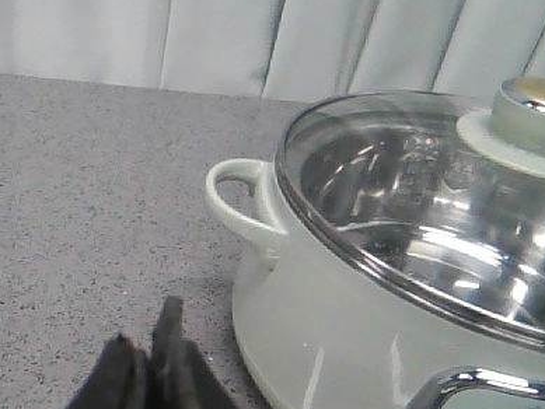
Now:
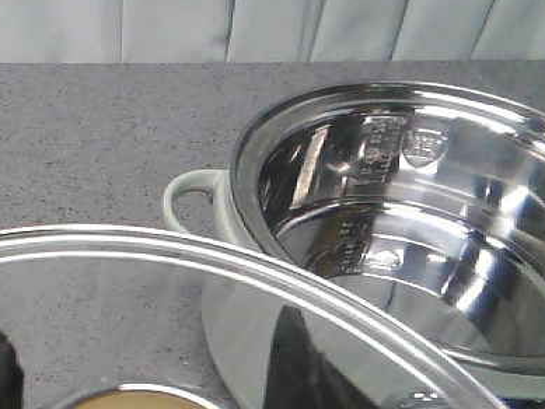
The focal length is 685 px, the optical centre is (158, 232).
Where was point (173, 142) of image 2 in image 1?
[205, 162]
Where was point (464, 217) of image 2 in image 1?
[498, 245]
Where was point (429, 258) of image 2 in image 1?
[462, 282]
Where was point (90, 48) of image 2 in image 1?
[131, 72]
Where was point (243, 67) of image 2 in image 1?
[277, 105]
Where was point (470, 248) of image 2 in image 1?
[504, 275]
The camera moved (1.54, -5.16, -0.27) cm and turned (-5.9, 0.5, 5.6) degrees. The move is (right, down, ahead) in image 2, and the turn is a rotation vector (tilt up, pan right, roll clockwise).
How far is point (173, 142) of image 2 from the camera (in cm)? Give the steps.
In image 1: (205, 162)
Lens distortion: small
With the camera's turn undone = (205, 162) rotated by (5.9, -0.5, -5.6) degrees = (189, 86)
Parallax in y = 86 − 142 = -56 px
Pixels from centre = 86 − 232 = -146 px
Depth = (focal length × move down − pixels from centre × move ahead) / parallax = (685 × (-5.16) − (-146) × (-0.27)) / (-56) = (-3534.6 − 39.42) / (-56) = -3574.02 / (-56) = 63.8 cm
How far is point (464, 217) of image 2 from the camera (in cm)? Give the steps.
In image 1: (498, 245)
Lens distortion: small
With the camera's turn undone = (498, 245) rotated by (5.9, -0.5, -5.6) degrees = (489, 141)
Parallax in y = 141 − 217 = -76 px
Pixels from centre = 141 − 232 = -91 px
Depth = (focal length × move down − pixels from centre × move ahead) / parallax = (685 × (-5.16) − (-91) × (-0.27)) / (-76) = (-3534.6 − 24.57) / (-76) = -3559.17 / (-76) = 46.8 cm
